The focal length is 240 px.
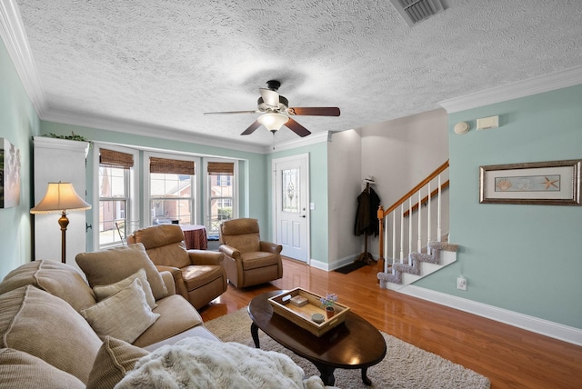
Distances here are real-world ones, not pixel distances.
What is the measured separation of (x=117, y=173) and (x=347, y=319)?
4177 millimetres

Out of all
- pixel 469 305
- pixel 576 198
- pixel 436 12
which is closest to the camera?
pixel 436 12

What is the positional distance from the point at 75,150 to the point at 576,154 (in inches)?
198

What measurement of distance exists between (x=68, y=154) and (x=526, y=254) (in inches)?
194

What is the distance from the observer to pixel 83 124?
335cm

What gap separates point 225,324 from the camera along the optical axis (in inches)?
97.5

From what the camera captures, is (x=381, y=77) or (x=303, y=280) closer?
(x=381, y=77)

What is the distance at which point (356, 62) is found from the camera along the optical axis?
6.60ft

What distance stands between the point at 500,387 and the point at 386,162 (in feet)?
11.7

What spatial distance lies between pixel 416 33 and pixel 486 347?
261 cm

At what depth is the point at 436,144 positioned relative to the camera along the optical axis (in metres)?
4.07

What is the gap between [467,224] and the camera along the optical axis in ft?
9.10

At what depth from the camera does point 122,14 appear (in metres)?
1.48

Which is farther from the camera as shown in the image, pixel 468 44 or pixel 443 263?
pixel 443 263

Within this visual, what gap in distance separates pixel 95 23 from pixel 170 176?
11.2 ft

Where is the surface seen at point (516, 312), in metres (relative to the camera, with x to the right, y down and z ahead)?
(2.28, 1.19, 2.46)

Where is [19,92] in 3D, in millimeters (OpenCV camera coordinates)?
(-2283, -861, 2053)

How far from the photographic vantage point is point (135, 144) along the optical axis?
384 cm

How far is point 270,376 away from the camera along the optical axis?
0.71 meters

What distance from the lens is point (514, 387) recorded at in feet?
5.57

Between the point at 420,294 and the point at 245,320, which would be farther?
the point at 420,294

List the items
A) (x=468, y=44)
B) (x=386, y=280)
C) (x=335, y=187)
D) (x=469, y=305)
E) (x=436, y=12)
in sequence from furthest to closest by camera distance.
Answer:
(x=335, y=187)
(x=386, y=280)
(x=469, y=305)
(x=468, y=44)
(x=436, y=12)

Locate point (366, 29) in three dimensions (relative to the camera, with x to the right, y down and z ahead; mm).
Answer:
(497, -1094, 1618)
